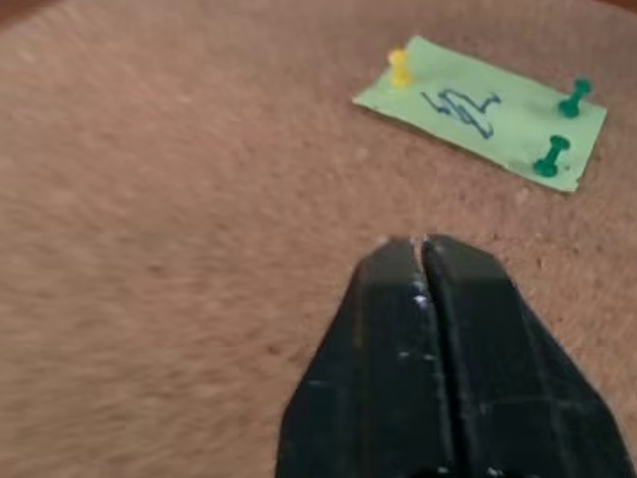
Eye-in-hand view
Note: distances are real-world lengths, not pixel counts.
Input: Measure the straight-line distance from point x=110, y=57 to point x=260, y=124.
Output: around 0.064 m
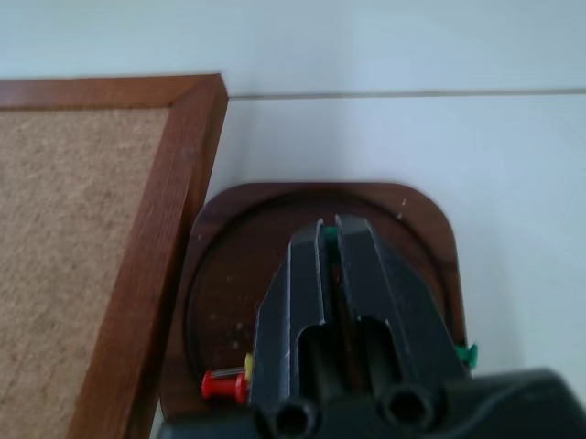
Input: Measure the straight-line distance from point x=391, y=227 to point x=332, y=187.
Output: around 0.026 m
